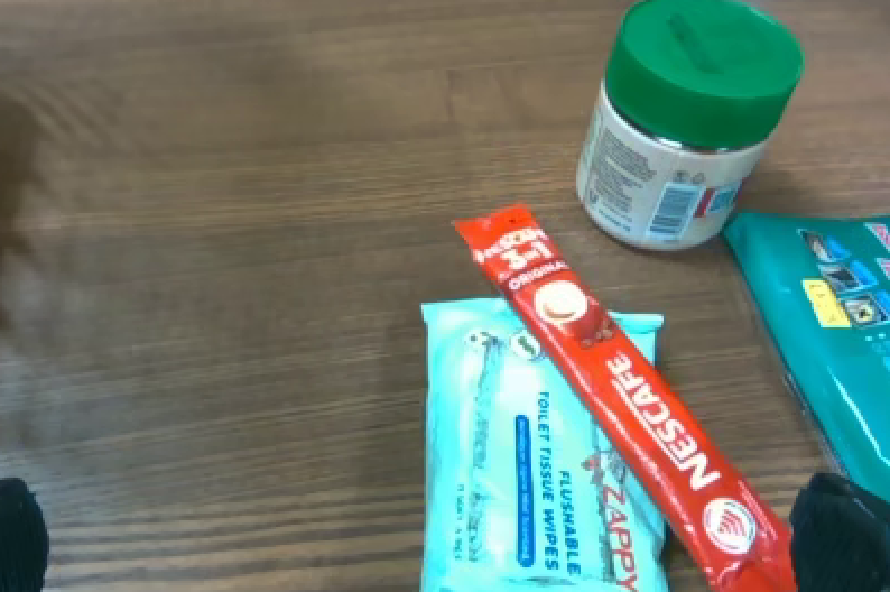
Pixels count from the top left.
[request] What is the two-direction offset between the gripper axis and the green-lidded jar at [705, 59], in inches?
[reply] right: 3.9 inches; up: 0.9 inches
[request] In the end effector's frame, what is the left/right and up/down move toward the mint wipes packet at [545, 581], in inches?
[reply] right: 1.3 inches; down: 3.4 inches
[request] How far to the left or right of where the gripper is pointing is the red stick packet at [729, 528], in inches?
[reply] right: 3.4 inches
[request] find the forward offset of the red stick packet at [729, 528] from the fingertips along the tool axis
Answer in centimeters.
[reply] ~7.6 centimeters
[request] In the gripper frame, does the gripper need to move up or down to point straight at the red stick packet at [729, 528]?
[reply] down
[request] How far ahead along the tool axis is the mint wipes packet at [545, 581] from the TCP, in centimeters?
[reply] ~6.2 centimeters
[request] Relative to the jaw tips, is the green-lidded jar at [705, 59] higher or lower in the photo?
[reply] higher
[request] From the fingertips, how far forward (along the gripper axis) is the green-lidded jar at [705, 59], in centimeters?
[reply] ~18.9 centimeters
